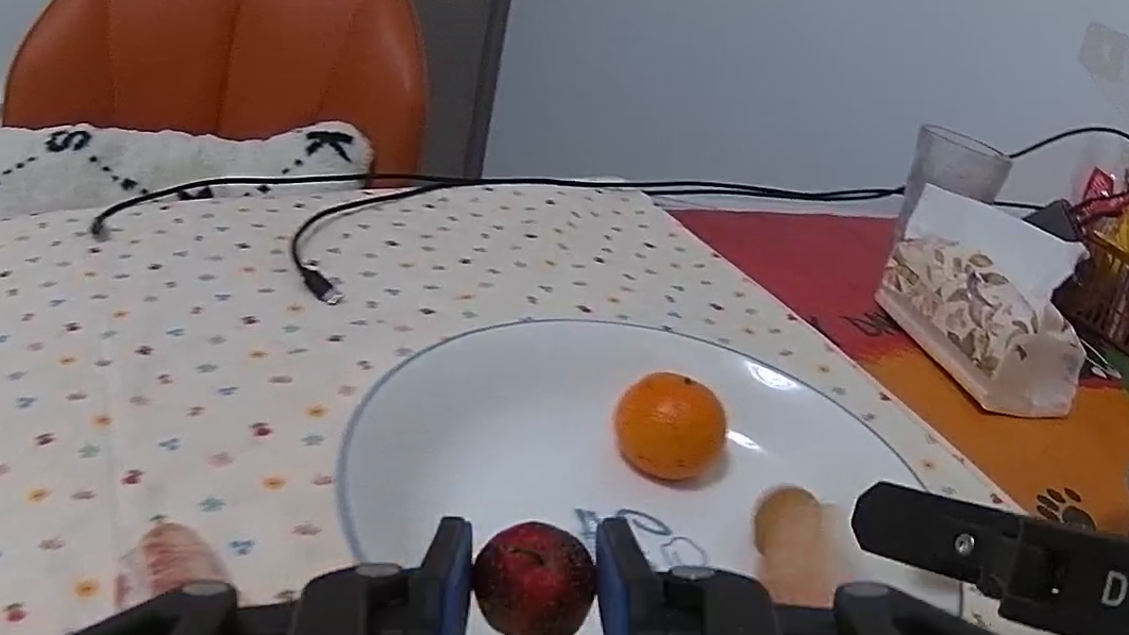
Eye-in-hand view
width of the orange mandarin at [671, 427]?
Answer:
~4.4cm
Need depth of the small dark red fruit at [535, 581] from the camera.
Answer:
~13.2cm
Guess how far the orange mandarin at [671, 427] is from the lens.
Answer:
~28.8cm
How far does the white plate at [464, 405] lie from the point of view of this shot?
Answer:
~29.0cm
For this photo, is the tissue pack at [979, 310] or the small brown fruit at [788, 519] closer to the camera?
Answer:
the small brown fruit
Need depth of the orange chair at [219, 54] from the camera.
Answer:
~78.9cm
